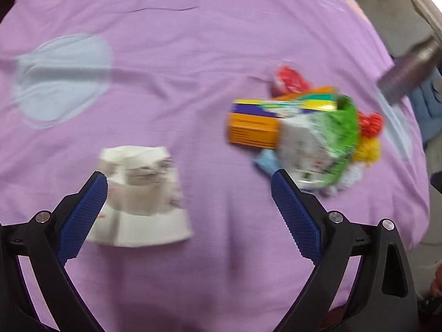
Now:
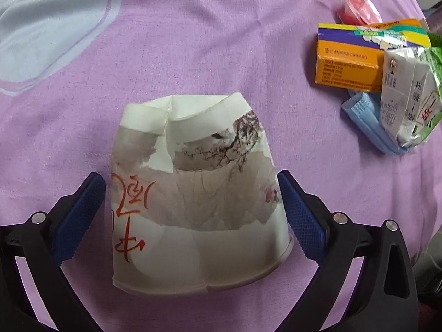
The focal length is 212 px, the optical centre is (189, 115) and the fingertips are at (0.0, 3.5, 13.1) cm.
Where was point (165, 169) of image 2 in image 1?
[121, 182]
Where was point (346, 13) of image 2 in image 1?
[274, 84]
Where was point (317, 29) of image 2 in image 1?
[234, 104]
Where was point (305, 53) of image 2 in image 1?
[227, 120]
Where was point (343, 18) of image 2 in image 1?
[273, 88]
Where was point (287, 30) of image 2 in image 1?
[215, 104]
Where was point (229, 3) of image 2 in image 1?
[177, 84]
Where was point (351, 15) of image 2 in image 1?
[277, 86]
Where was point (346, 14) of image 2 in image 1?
[274, 85]
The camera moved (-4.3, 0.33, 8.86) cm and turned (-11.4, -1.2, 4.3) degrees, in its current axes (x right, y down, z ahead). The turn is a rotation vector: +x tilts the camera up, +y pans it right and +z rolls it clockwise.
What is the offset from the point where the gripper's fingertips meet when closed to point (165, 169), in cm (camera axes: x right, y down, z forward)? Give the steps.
Match in image 1: (121, 182)
Lens distortion: too large to triangulate
Depth by eye: about 8.5 cm
Right of the camera = (x - centre x) * depth / focal length = (165 - 189) * 8.5 / 212 = -1.0 cm
Down from the camera = (y - centre y) * depth / focal length = (169 - 115) * 8.5 / 212 = 2.2 cm
From the fingertips = (right, down, depth) - fingertips = (-1.0, 2.2, 8.5) - (0.0, 3.5, 13.1) = (-1.0, -1.3, -4.6) cm
Between the fingers? no
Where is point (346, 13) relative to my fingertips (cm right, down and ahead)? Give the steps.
Match in image 1: (274, 84)
Lens distortion: too large to triangulate
Depth by eye: about 14.2 cm
Right of the camera: about 14.8 cm
Down from the camera: about -9.7 cm
From the fingertips = (right, down, depth) - fingertips = (14.8, -9.7, 14.2) - (0.0, 3.5, 13.1) = (14.8, -13.2, 1.1) cm
Between the fingers? no
